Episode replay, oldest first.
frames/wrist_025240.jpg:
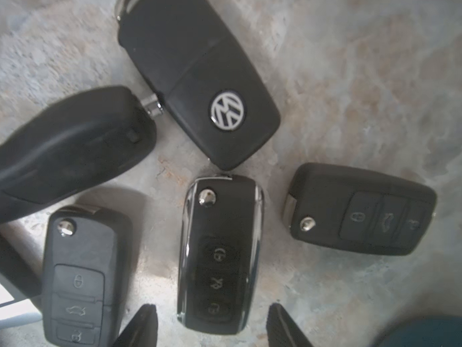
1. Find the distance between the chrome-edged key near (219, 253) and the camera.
Approximately 9.2cm.
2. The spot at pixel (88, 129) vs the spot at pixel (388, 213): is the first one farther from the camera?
Nope.
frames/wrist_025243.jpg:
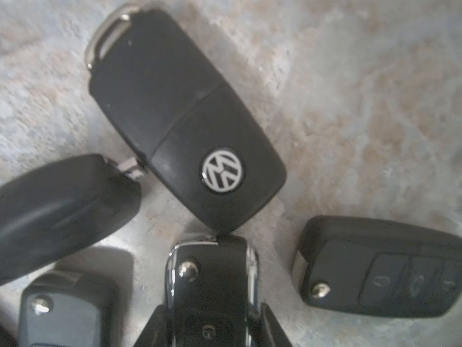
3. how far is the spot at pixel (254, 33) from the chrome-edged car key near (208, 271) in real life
Approximately 8.0cm.
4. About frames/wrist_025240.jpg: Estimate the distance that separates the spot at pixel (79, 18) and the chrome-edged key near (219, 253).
Approximately 10.6cm.
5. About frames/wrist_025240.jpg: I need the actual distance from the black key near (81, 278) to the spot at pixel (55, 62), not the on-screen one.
Approximately 8.5cm.
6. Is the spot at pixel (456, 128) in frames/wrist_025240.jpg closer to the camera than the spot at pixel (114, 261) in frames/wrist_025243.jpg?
Nope.
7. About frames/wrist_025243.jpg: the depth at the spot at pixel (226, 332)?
Approximately 7.5cm.
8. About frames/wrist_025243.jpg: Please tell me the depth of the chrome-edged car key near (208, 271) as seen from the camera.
Approximately 7.5cm.
